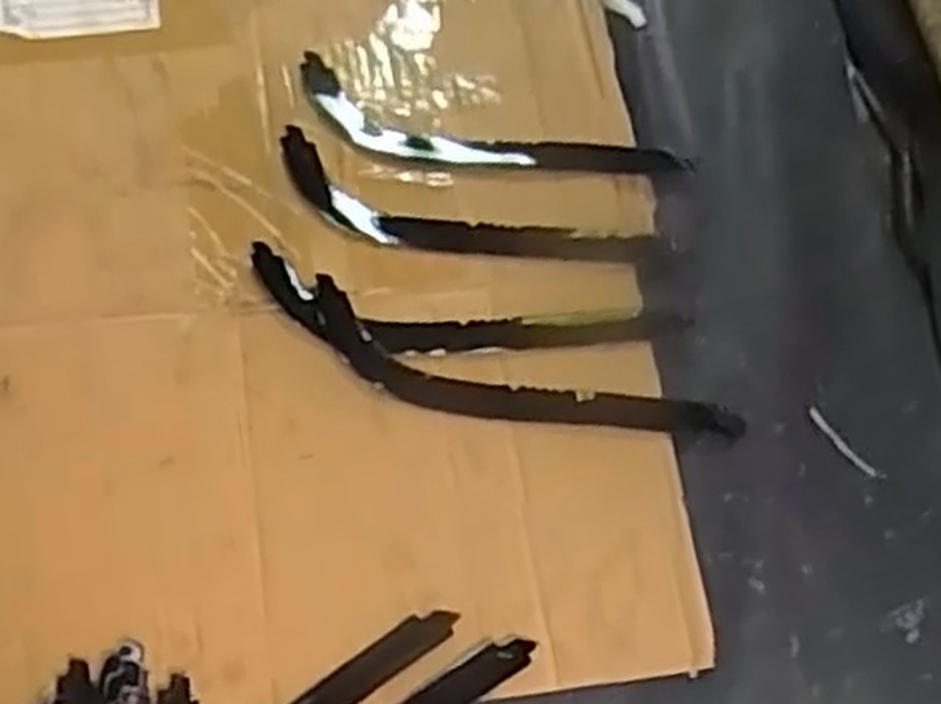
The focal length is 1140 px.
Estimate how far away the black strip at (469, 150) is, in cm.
59.6
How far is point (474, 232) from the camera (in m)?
0.575
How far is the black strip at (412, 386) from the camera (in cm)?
55.3
